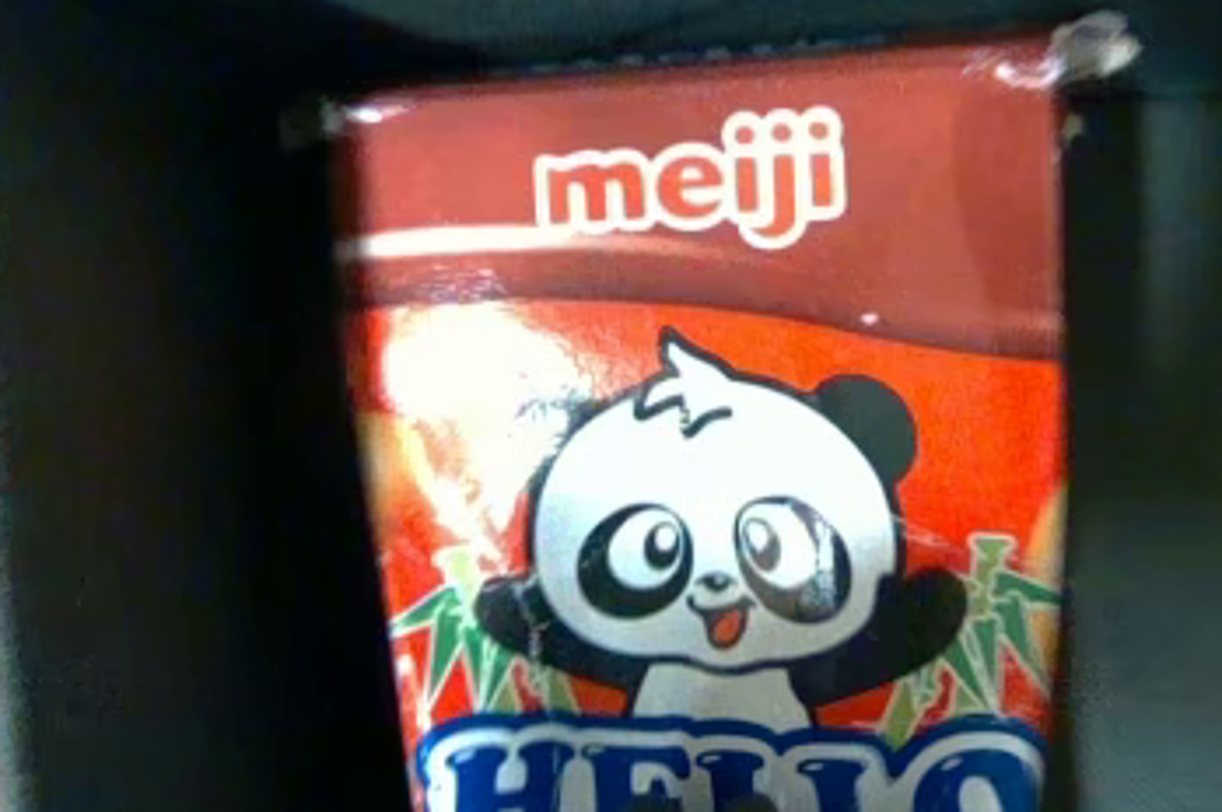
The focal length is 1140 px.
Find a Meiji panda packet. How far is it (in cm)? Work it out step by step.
Pixel: (709, 327)
Endpoints: (381, 567), (1057, 557)
Size in pixels = sqrt((1057 - 381)^2 + (567 - 557)^2) = 676 px
Physical size ≈ 5.3 cm
Distance from the camera = focal length * physical size / size in pixels = 1140 * 5.3 / 676 = 8.9 cm
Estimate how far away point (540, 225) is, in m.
0.085
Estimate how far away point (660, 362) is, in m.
0.086
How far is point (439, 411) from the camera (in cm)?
8.8
